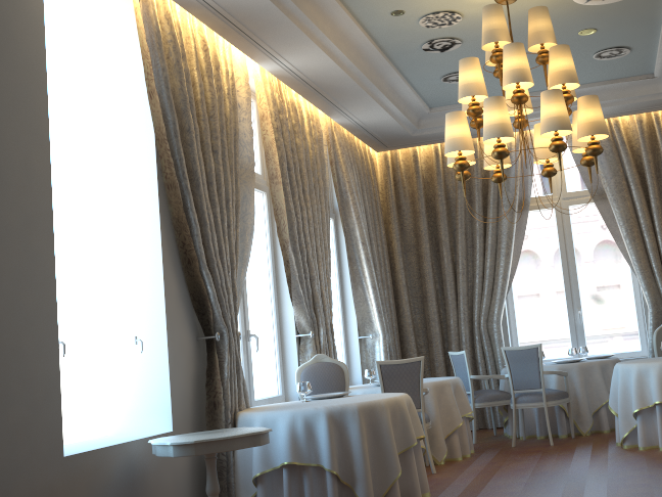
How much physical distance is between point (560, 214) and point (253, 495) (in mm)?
7272

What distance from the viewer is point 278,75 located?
9216mm

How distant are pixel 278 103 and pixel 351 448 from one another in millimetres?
4124

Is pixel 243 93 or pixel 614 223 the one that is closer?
pixel 243 93

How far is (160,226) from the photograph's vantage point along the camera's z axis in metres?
7.01

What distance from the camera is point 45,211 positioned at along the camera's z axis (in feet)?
18.4

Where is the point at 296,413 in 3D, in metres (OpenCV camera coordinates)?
(-0.25, 1.23, 6.86)

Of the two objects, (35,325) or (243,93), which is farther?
(243,93)

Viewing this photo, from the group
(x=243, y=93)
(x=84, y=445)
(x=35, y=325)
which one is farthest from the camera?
(x=243, y=93)

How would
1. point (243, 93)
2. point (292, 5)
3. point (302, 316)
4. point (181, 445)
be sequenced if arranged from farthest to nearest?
1. point (302, 316)
2. point (243, 93)
3. point (292, 5)
4. point (181, 445)

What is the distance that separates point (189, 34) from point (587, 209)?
513 inches

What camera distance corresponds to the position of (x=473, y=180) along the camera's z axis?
12.7 metres

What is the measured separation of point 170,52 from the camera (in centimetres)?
727

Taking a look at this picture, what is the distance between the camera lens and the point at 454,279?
12.7m

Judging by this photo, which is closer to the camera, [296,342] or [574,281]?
[296,342]

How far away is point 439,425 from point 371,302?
8.76 ft

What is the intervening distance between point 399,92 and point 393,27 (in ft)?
6.93

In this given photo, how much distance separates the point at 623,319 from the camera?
60.6 ft

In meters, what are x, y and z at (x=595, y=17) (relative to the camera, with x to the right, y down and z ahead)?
(2.68, -2.34, 8.96)

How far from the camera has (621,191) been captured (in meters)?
12.0

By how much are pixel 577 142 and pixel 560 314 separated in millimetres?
11645

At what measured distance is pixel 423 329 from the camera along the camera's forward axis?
1297 cm

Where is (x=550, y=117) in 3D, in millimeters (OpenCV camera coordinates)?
(1733, -1039, 7040)
